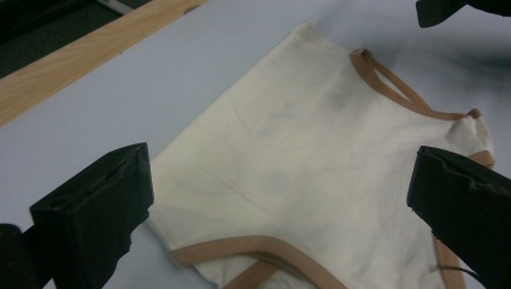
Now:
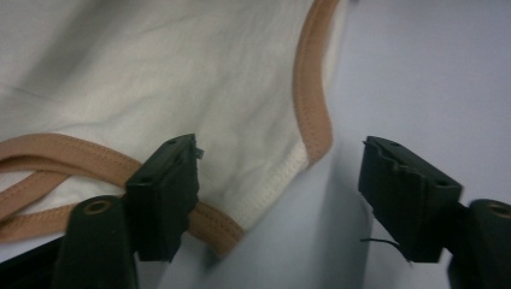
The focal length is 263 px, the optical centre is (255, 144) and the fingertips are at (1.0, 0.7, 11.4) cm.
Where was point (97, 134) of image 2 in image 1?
[297, 242]
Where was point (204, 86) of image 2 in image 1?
[370, 226]
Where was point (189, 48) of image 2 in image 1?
[356, 194]
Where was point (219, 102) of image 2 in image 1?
[381, 243]
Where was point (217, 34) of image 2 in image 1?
[375, 188]
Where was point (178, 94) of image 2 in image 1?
[353, 228]
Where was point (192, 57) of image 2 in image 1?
[359, 202]
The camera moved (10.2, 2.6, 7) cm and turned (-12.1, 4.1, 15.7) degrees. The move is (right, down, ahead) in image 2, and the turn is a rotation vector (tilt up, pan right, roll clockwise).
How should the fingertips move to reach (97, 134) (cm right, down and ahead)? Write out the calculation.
Match in image 1: (297, 242)
Lens distortion: small
With the camera's turn undone = (297, 242) rotated by (12.1, -4.1, -15.7) degrees = (293, 171)
Shift in x = 293 - 97 = 196 px
Pixels from centre = 293 - 255 = 38 px
Depth = (focal length * move right - pixels from centre * move ahead) / shift = (263 * 10.2 - 38 * 7) / 196 = (2682.6 - 266) / 196 = 2416.6 / 196 = 12.3 cm
Right of the camera = (x - centre x) * depth / focal length = (97 - 255) * 12.3 / 263 = -7.4 cm
Down from the camera = (y - centre y) * depth / focal length = (134 - 144) * 12.3 / 263 = -0.5 cm
From the fingertips = (right, down, depth) - fingertips = (-7.4, -0.5, 12.3) - (1.0, 0.7, 11.4) = (-8.4, -1.2, 0.9) cm
Is that point where the fingertips would close? no
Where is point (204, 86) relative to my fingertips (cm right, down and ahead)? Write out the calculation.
Match in image 1: (370, 226)
Lens distortion: small
With the camera's turn undone = (370, 226) rotated by (12.1, -4.1, -15.7) degrees = (355, 138)
Shift in x = 355 - 204 = 151 px
Pixels from centre = 355 - 255 = 100 px
Depth = (focal length * move right - pixels from centre * move ahead) / shift = (263 * 10.2 - 100 * 7) / 151 = (2682.6 - 700) / 151 = 1982.6 / 151 = 13.1 cm
Right of the camera = (x - centre x) * depth / focal length = (204 - 255) * 13.1 / 263 = -2.5 cm
Down from the camera = (y - centre y) * depth / focal length = (86 - 144) * 13.1 / 263 = -2.9 cm
From the fingertips = (right, down, depth) - fingertips = (-2.5, -2.9, 13.1) - (1.0, 0.7, 11.4) = (-3.5, -3.6, 1.7) cm
Is that point where the fingertips would close? no
